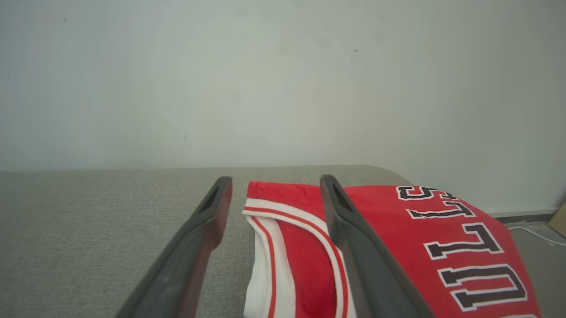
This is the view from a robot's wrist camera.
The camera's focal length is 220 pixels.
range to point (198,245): 7.0 centimetres.
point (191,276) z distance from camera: 6.2 centimetres.
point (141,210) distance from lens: 25.1 centimetres.
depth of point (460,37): 41.4 centimetres.
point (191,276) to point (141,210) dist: 23.5 centimetres.
